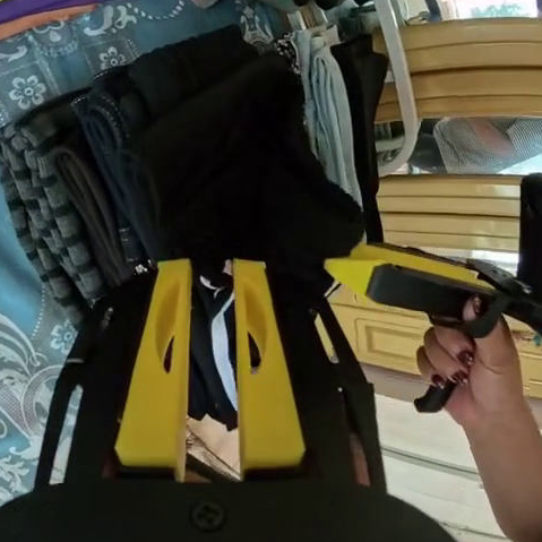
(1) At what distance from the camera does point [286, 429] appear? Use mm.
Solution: The depth is 68 mm.
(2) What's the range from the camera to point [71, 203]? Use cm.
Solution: It's roughly 25.0 cm from the lens.
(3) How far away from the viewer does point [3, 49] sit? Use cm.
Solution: The camera is 24.2 cm from point [3, 49].
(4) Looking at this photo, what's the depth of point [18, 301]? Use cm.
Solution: 31.5 cm or so.
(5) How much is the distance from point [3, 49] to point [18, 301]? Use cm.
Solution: It comes to 33.3 cm.
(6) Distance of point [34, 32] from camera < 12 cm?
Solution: No.
